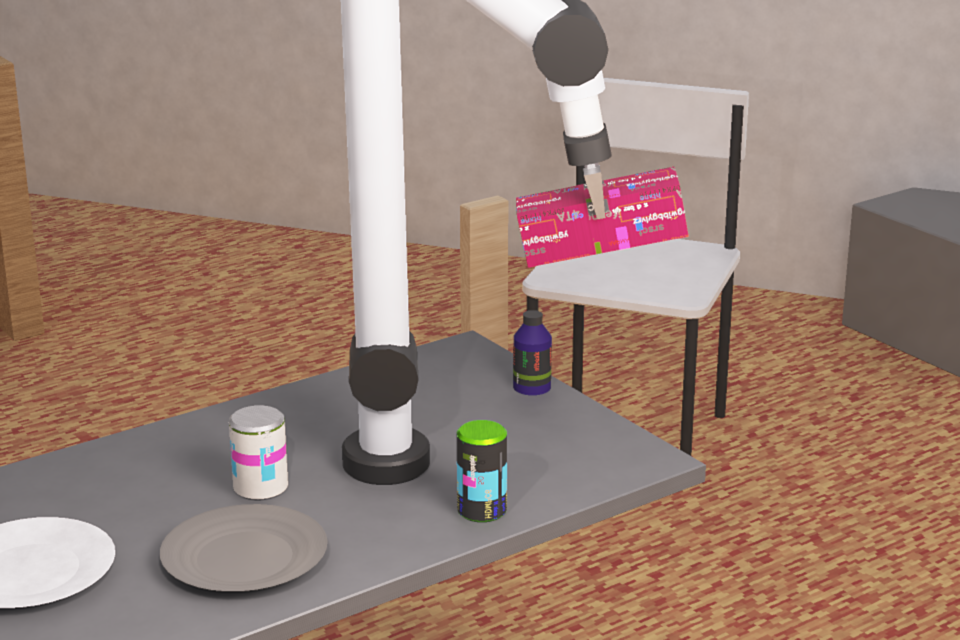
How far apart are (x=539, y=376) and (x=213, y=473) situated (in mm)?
522

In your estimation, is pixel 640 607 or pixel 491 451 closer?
pixel 491 451

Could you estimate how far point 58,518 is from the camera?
224.0 centimetres

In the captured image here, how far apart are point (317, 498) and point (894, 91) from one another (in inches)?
116.15

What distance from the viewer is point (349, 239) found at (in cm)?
552.5

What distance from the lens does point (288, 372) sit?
15.136ft

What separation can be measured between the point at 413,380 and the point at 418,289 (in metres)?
2.849

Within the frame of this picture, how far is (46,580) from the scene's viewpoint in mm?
2126

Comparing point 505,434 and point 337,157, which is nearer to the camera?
point 505,434

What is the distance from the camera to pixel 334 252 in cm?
542.1

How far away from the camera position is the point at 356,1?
2.108 metres

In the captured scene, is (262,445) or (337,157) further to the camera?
(337,157)

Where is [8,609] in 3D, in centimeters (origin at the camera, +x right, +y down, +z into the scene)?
(-57.0, 35.0, 207.4)

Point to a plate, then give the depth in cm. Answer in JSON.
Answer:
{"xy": [243, 547], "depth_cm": 219.6}

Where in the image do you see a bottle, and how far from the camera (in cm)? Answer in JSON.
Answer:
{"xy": [532, 356], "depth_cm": 257.9}

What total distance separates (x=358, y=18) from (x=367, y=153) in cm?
17.4

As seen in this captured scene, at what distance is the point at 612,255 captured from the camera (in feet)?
13.577

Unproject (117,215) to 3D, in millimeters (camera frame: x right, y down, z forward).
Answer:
(-1212, -349, 5737)

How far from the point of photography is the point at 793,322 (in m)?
4.907
